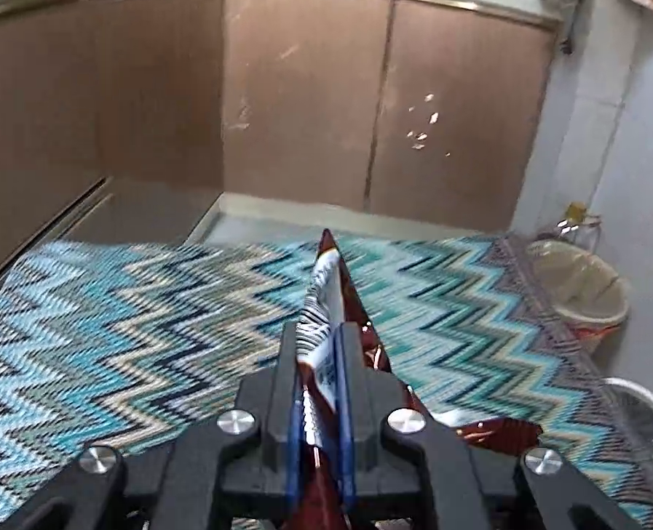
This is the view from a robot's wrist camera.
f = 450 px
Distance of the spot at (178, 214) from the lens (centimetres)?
107.2 centimetres
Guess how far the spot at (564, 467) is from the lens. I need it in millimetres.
66 millimetres
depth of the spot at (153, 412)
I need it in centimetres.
31.6 centimetres
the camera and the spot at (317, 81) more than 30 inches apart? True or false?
true
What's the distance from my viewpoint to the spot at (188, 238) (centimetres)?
116.1 centimetres
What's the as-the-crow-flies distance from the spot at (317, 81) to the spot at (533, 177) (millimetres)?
665 millimetres
